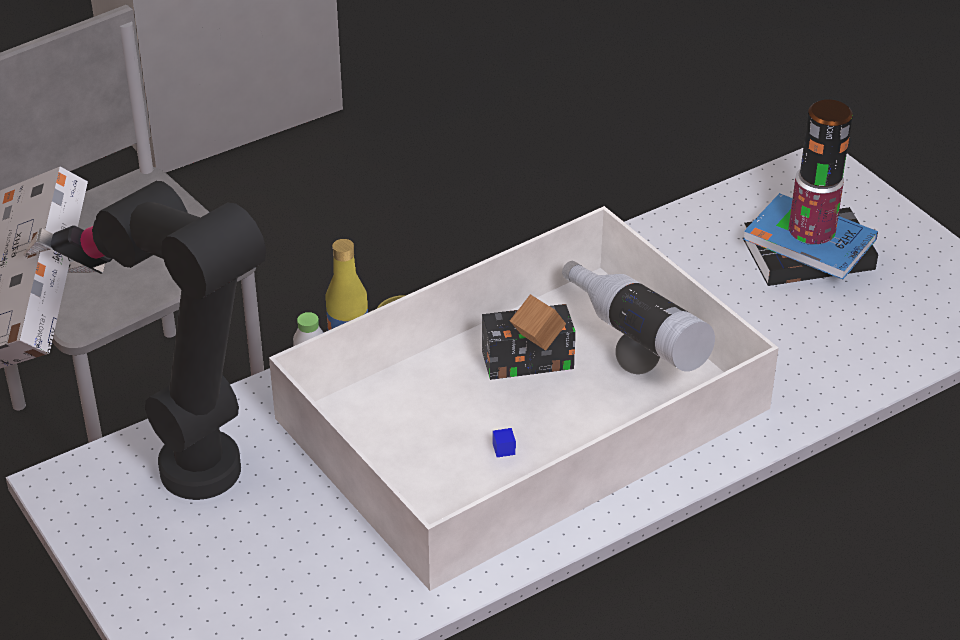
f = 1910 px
Prompt: depth of the can near (814, 211)
Give it in feet.
Response: 9.6 feet

Prompt: Before I do anything, I need to know how wide the cube near (538, 322) is. Give it in feet.
Response: 0.2 feet

Prompt: How much is the distance from the cube near (538, 322) to the box near (521, 351) (feet)?
Response: 0.3 feet

Prompt: Report the depth value at the bottle near (646, 317). Give it in feet.
Response: 8.9 feet

Prompt: Give me the depth of the cube near (538, 322). Give it in feet.
Response: 8.9 feet

Prompt: Quick one: depth of the box near (521, 351) (feet)?
Response: 9.2 feet

Prompt: Across, is the bottle near (646, 317) bigger than 0.2 feet?
Response: Yes

